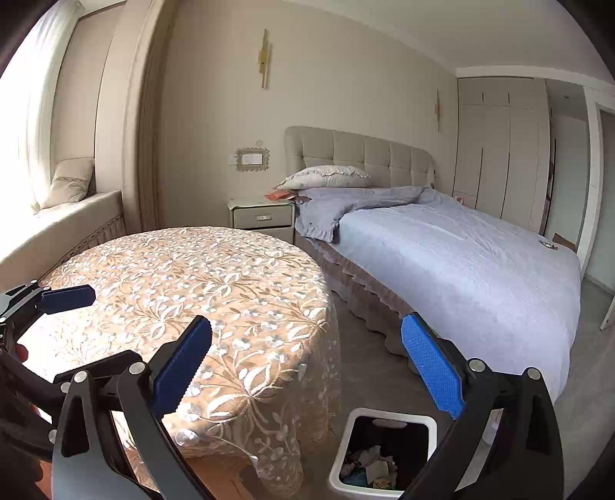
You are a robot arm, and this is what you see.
Point to a nightstand. If something is missing from the image, reply "skip". -> (261,215)
Farther one, the spot at (247,146) or the grey-blue cover at pixel (461,250)? If something is missing from the image, reply "skip". -> the spot at (247,146)
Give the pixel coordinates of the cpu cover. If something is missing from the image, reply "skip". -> skip
